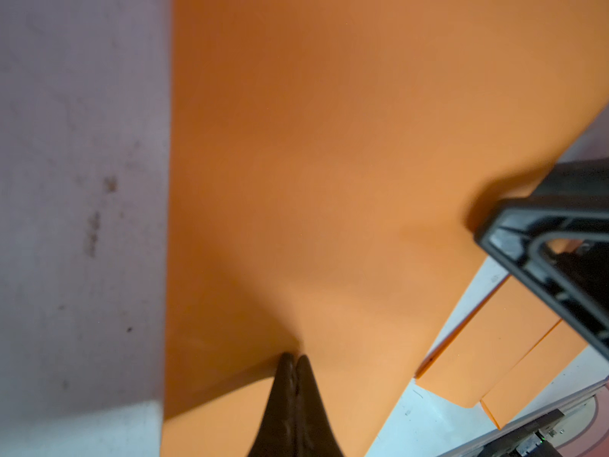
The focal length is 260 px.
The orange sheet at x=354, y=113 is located 8.4 cm from the end effector's fingertips.
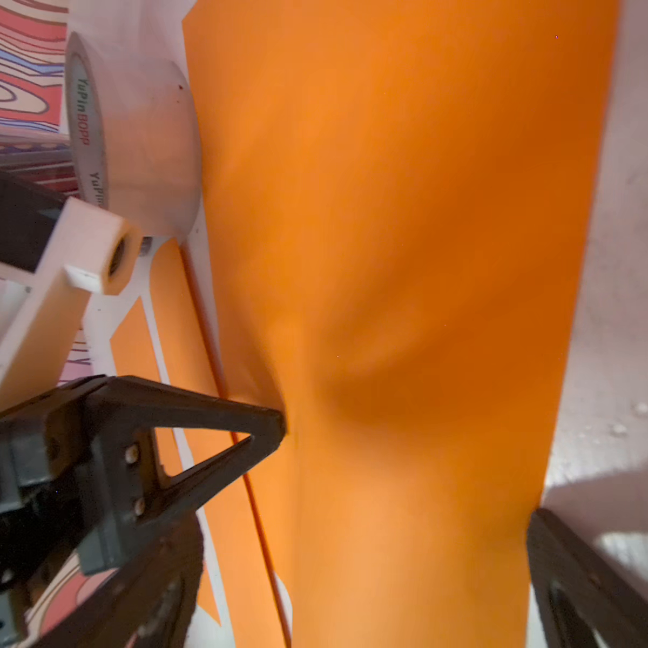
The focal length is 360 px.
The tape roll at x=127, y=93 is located 21.0 cm from the end effector's fingertips.
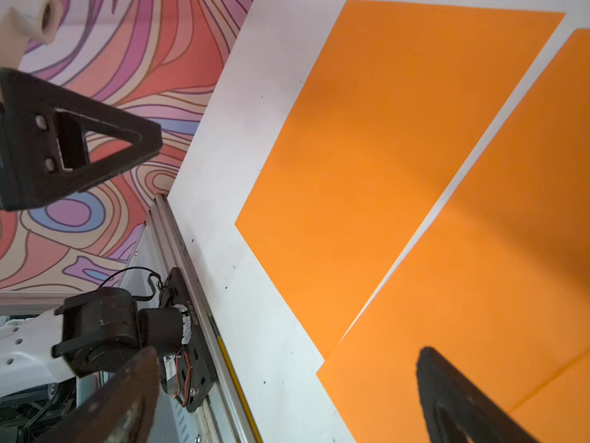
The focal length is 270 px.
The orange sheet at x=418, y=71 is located 24.6 cm from the end effector's fingertips.
